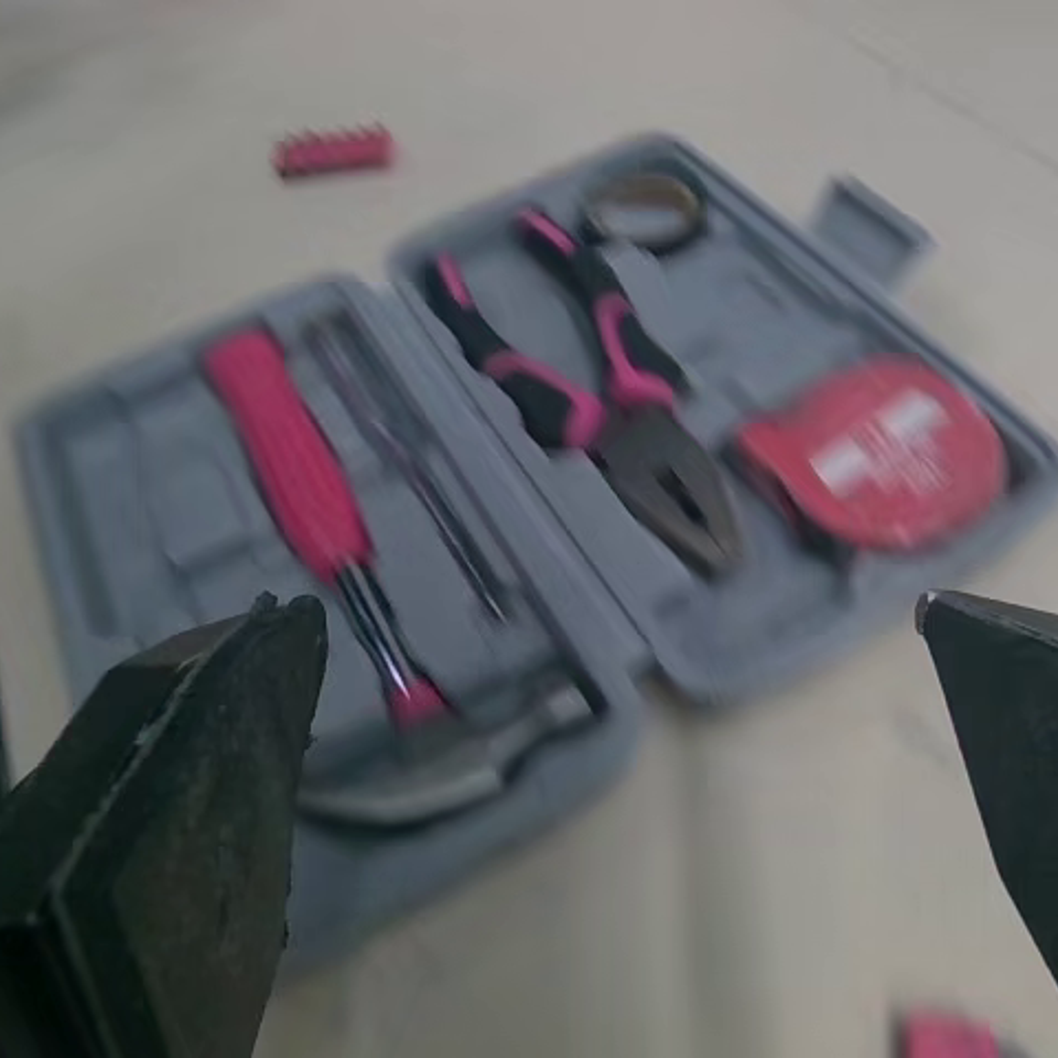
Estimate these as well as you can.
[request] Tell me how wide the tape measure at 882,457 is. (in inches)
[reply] Probably around 2.4 inches.
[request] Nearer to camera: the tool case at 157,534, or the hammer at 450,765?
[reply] The hammer, by the look of it.
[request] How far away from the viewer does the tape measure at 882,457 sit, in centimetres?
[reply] It's roughly 23.1 centimetres from the lens.
